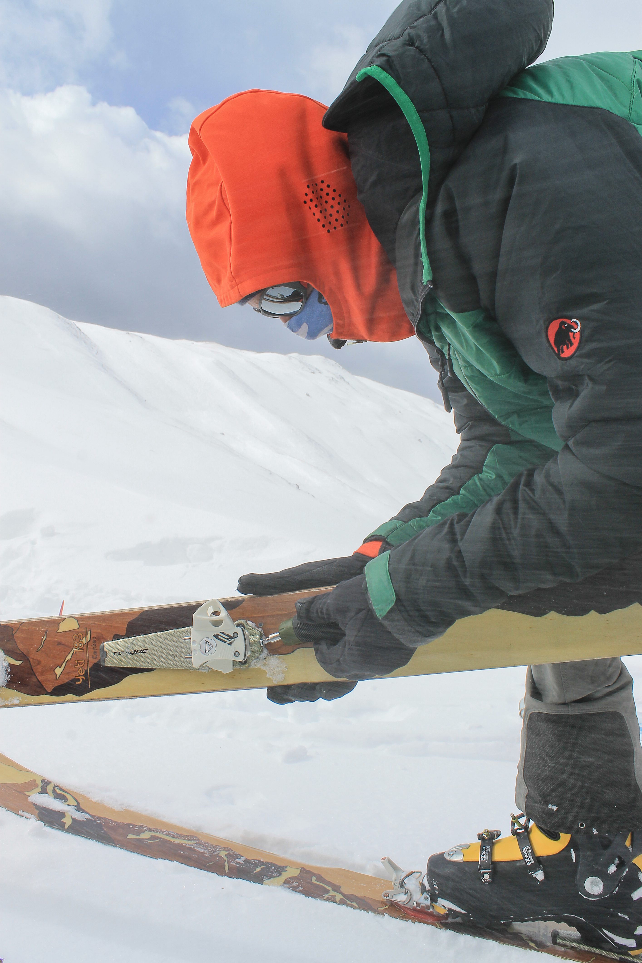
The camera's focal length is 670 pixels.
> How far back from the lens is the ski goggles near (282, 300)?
Approx. 79.6 centimeters
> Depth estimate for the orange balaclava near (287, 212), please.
Approx. 70.7 centimeters
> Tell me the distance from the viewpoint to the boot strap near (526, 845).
Approx. 81.0 centimeters
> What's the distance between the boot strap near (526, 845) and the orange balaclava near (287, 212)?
Approx. 78.0 centimeters
